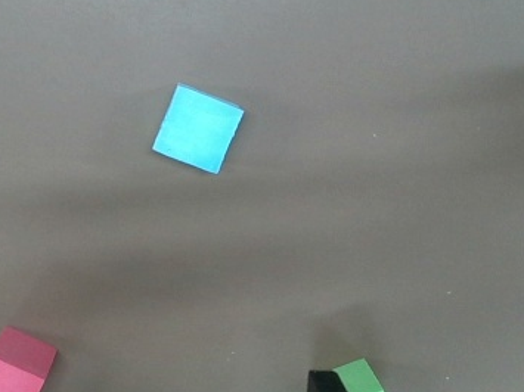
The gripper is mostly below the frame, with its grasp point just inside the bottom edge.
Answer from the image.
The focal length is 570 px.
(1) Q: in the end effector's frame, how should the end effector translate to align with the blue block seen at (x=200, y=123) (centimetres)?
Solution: Right 2.9 centimetres, up 7.1 centimetres.
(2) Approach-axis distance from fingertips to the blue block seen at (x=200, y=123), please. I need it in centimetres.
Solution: 33.1 centimetres.
